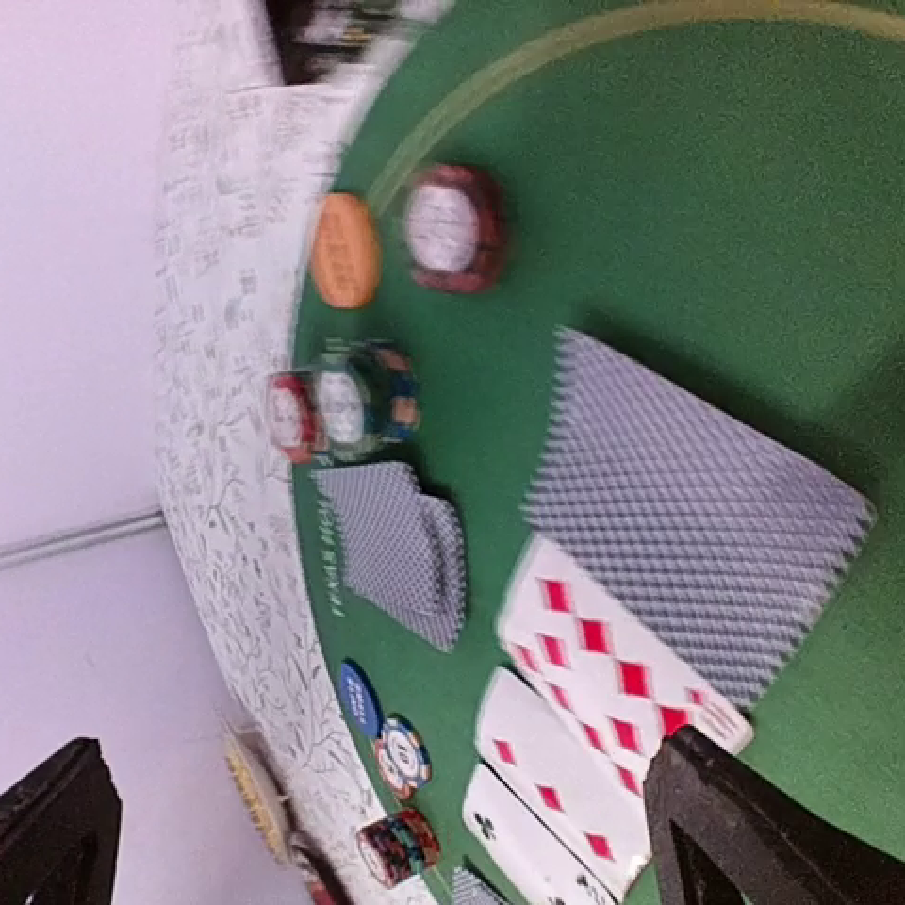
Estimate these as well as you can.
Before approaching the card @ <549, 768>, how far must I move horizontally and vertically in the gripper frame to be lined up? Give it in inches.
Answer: right 2.3, down 3.6
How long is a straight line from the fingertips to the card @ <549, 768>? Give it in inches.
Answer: 4.9
